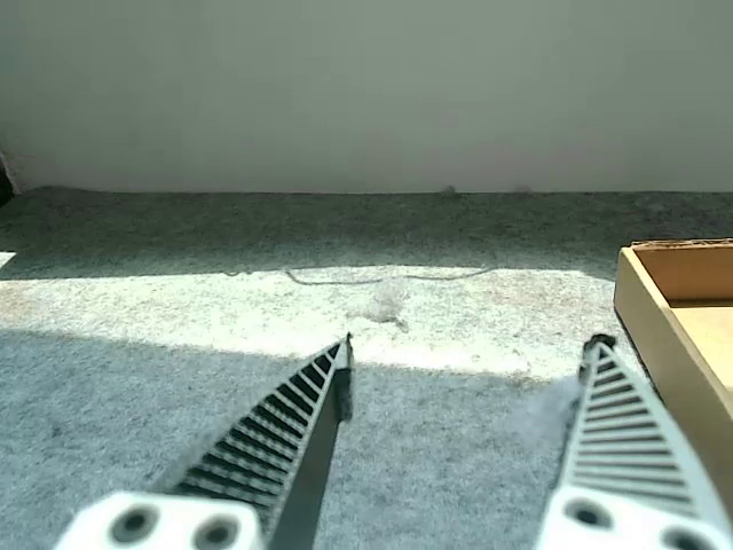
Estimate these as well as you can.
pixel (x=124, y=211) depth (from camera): 48.9 cm
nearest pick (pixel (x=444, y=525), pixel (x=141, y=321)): pixel (x=444, y=525)
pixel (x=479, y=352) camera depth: 29.6 cm
